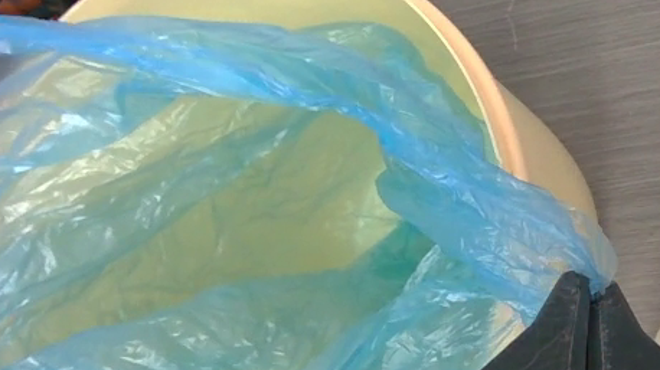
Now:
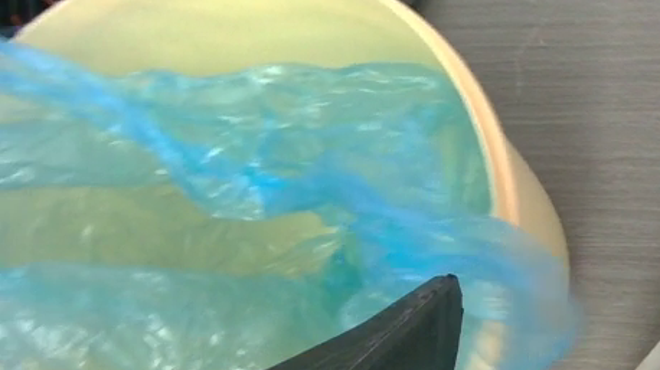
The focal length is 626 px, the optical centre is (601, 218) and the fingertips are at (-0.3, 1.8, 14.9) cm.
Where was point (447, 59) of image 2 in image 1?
[426, 12]
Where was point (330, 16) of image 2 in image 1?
out of view
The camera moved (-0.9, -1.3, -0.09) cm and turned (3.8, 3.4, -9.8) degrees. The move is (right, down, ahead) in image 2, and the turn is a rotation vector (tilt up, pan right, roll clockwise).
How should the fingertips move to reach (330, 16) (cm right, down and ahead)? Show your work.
Match in image 1: out of view, so can't triangulate
Depth ≈ 25.8 cm
Right of the camera ≈ -11.3 cm
Down from the camera ≈ -8.4 cm
From the fingertips = (right, down, depth) - fingertips = (-11.3, -8.4, 25.8) - (-0.3, 1.8, 14.9) = (-11.0, -10.2, 10.9) cm
Between the fingers? no
